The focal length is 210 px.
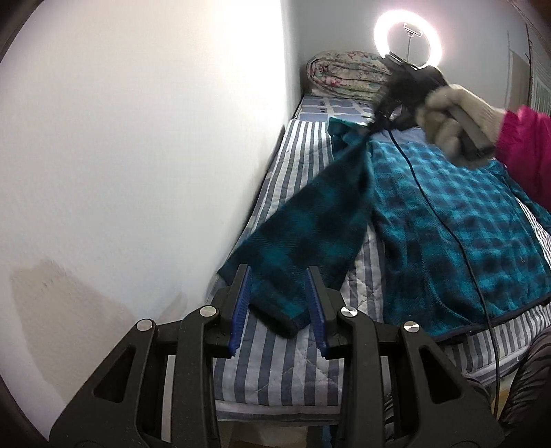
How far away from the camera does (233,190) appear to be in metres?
0.311

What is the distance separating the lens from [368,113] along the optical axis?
2.642ft

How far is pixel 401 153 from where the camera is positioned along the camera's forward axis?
0.478 m

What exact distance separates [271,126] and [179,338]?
1.691 ft

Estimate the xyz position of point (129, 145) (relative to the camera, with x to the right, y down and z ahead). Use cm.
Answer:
(-10.1, -5.0, 11.2)

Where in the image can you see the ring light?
(406,38)

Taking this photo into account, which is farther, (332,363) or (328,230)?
(328,230)

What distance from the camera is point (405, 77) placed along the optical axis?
0.200 m

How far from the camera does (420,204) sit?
1.004 ft

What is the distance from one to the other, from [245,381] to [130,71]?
281mm

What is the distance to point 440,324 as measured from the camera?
16.6 centimetres

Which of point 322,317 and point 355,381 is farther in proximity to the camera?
point 322,317

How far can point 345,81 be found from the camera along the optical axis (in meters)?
1.010

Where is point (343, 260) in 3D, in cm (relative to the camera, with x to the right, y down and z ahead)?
(8.4, 5.3, 26.1)

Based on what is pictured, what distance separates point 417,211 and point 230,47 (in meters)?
0.383

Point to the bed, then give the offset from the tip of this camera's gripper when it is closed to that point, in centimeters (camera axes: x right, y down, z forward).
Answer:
(276, 376), offset (-0.2, 12.1, 3.9)

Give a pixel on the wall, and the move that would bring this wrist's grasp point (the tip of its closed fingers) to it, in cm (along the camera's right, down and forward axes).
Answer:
(138, 138), offset (-9.9, -9.2, -1.1)

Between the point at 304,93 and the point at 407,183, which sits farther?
the point at 304,93

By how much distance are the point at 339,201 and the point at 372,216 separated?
60 mm

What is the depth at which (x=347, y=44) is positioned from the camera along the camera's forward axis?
3.733ft
